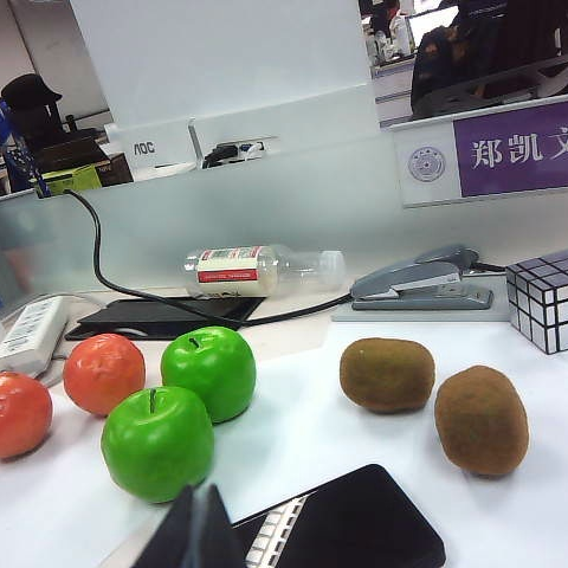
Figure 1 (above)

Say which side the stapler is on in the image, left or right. right
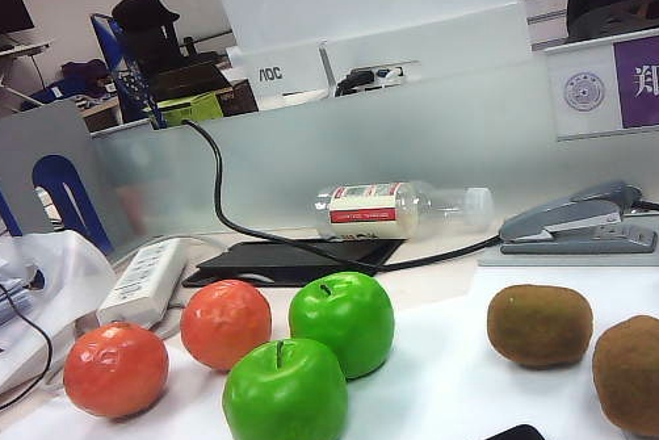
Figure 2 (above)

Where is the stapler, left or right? right
